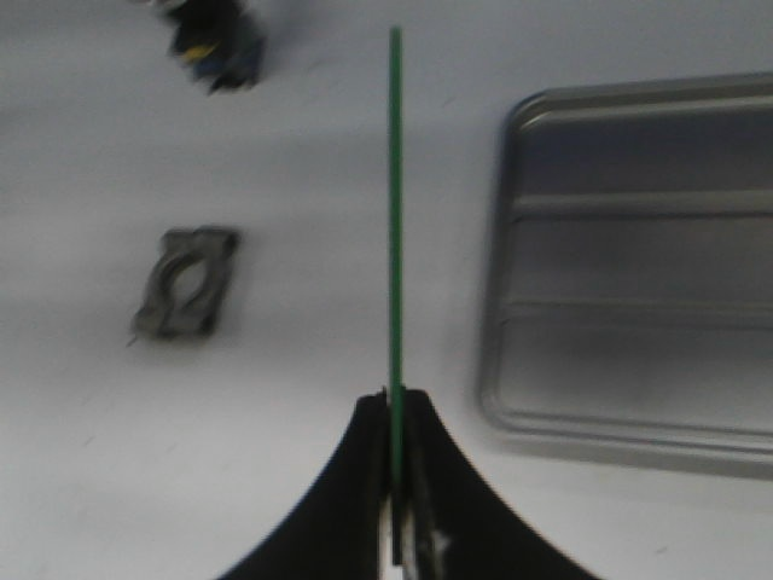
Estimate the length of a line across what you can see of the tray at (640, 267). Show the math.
True span ≈ 15.9 cm
Opposite edges: (624, 83), (624, 463)
Span in the image = 463 - 83 = 380 px
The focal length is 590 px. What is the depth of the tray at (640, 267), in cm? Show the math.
Depth = focal length · true span / span in the image = 590 · 15.9 / 380 = 24.7 cm
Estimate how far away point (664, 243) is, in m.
0.24
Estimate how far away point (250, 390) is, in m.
0.28
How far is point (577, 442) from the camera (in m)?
0.23
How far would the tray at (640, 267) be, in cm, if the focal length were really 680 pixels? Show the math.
Depth = focal length · true span / span in the image = 680 · 15.9 / 380 = 28.5 cm
